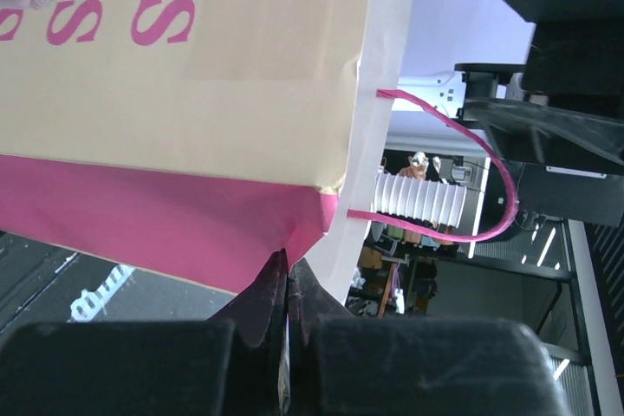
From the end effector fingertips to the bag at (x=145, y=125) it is 3in.
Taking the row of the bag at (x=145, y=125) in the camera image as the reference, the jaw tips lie below it.
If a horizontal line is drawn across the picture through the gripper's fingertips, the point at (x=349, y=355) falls below it.
